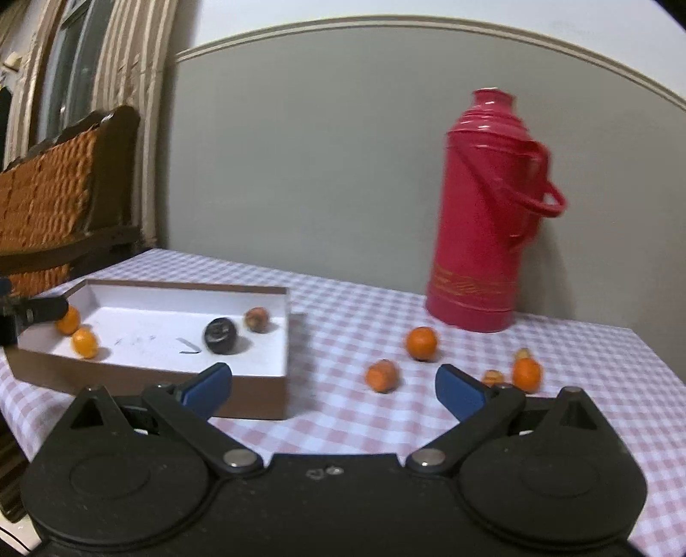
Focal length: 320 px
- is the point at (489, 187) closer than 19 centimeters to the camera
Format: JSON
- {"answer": false}
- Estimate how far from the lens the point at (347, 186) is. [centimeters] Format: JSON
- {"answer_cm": 59.8}
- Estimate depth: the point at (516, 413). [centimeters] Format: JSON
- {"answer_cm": 7.5}
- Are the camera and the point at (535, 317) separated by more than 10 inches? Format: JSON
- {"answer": true}
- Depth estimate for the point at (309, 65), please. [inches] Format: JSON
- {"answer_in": 21.4}
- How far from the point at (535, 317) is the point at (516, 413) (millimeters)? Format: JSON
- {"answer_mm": 526}
